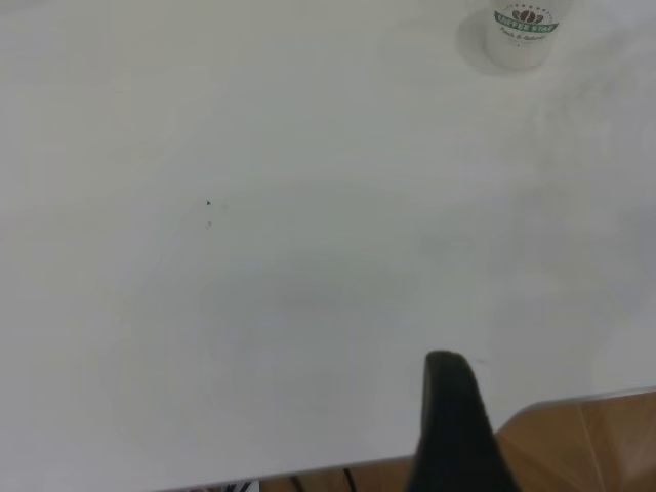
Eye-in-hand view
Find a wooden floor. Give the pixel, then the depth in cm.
(584, 442), 123.8 cm
